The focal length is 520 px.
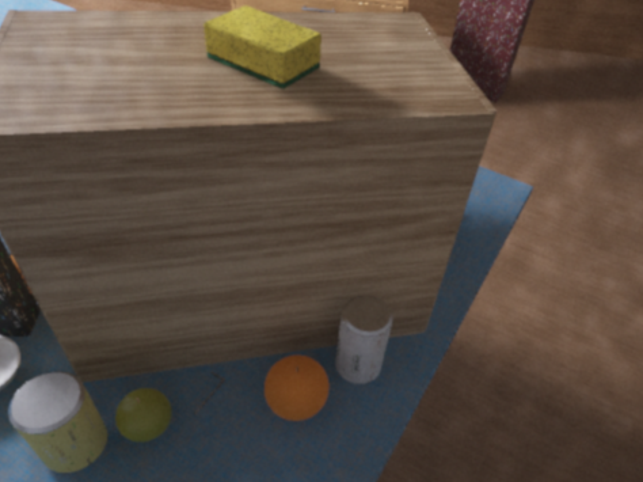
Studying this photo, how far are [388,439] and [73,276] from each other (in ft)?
1.398

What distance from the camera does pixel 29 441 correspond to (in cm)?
56.8

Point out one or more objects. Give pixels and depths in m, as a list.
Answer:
- sponge (263,46): 0.522 m
- can (362,338): 0.644 m

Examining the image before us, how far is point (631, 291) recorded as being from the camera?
6.116 ft

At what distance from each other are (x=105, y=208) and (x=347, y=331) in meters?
0.312

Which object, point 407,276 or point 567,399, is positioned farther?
point 567,399

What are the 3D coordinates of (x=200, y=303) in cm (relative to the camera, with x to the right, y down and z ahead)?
(-14.8, 7.7, 64.5)

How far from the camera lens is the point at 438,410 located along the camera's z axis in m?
1.482

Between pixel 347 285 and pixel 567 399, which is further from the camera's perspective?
pixel 567 399

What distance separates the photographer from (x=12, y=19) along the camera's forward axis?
61.0 centimetres

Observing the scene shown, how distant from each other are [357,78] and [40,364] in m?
0.566

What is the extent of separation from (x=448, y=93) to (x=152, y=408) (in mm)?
497

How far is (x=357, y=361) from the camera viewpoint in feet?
2.235

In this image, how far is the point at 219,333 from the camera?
2.276 feet

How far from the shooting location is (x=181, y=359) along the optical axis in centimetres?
71.6

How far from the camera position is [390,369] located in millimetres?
742

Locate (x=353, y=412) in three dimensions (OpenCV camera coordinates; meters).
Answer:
(0.043, 0.231, 0.692)
